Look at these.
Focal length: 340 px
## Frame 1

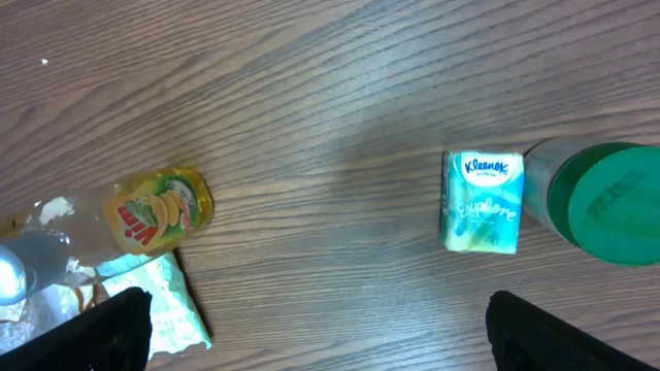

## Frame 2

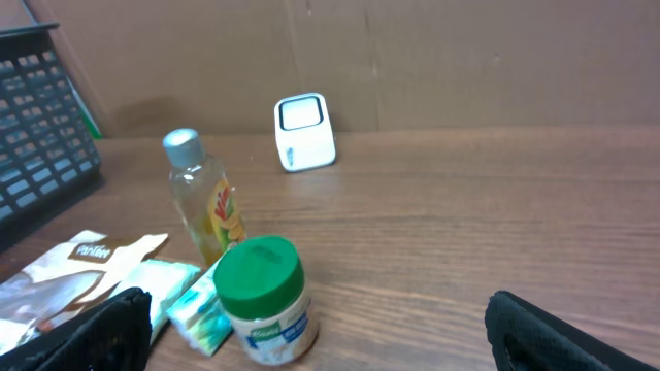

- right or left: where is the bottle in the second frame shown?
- left
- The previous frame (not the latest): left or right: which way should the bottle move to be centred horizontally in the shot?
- right
